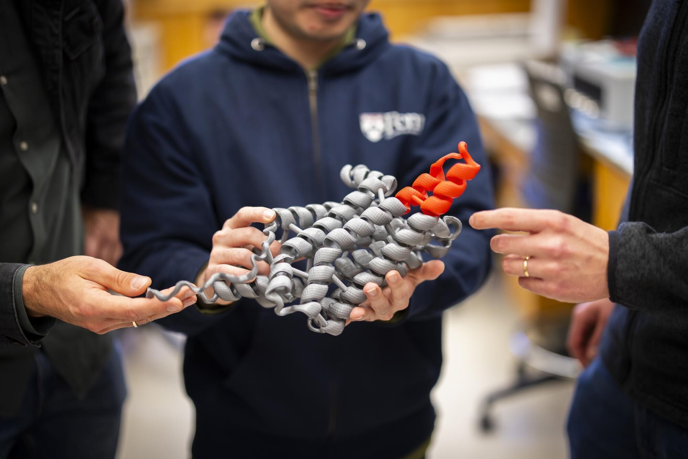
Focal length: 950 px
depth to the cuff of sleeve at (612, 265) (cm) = 97.0
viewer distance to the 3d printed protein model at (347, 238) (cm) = 96.0
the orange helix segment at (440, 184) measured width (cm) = 4.1
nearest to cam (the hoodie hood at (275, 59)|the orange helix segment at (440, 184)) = orange helix segment
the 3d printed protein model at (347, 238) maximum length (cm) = 36.4
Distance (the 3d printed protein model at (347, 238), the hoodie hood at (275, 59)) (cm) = 33.4
